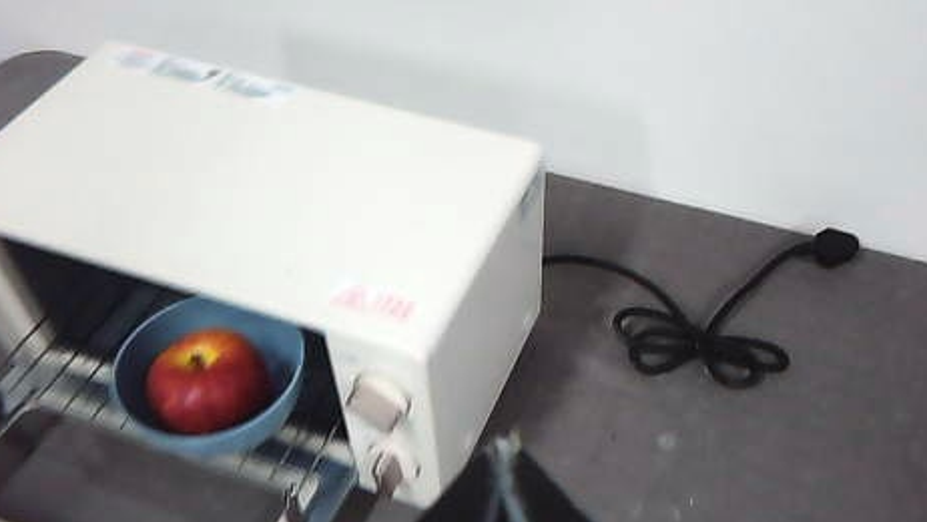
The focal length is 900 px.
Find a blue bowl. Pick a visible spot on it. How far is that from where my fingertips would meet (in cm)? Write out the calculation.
Where the fingertips would meet: pixel (504, 472), depth ≈ 13.4 cm
Blue bowl: pixel (209, 440), depth ≈ 54.1 cm
Ahead = object depth - fingertip depth = 54.1 - 13.4 = 40.7 cm
Right of the fingertips ≈ -17.6 cm
Down from the fingertips ≈ 5.9 cm
Straight-line distance = √(ahead² + right² + down²) = √(40.7² + (-17.6)² + 5.9²) = 44.7 cm
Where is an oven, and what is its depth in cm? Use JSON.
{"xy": [279, 221], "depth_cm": 56.1}
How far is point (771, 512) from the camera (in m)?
0.659
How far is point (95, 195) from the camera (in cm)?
57.6
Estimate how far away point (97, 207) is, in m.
0.569
